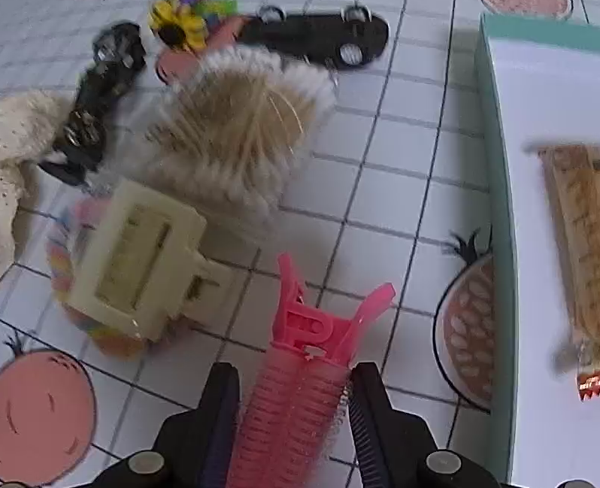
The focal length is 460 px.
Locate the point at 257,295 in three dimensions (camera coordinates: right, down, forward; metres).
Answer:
(-0.016, 0.019, 0.173)

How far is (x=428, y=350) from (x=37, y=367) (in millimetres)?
159

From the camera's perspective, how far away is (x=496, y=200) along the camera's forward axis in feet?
0.530

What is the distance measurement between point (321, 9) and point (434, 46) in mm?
73

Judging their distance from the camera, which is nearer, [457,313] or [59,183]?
[457,313]

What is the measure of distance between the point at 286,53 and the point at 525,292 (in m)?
0.144

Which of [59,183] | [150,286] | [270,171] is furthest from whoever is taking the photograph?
[59,183]

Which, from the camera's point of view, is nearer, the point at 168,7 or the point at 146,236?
the point at 146,236

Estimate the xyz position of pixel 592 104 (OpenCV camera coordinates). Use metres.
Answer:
(0.143, -0.069, 0.187)

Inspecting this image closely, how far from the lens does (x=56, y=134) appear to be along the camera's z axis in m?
0.202

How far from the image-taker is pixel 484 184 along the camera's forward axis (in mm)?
180

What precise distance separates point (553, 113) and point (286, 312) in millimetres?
161

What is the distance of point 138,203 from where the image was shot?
0.155 metres

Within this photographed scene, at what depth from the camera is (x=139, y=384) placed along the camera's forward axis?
0.535 ft

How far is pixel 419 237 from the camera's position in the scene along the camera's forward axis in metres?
0.174

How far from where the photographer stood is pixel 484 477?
7.1cm

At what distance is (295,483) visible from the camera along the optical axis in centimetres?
10.6

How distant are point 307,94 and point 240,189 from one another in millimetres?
52

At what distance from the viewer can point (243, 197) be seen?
168 mm

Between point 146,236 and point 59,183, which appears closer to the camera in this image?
point 146,236

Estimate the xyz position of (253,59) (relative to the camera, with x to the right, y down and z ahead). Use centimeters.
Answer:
(-1.9, -7.8, 18.5)

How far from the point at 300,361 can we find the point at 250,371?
0.054 metres

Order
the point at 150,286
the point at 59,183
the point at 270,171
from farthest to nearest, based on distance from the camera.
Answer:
the point at 59,183 → the point at 270,171 → the point at 150,286
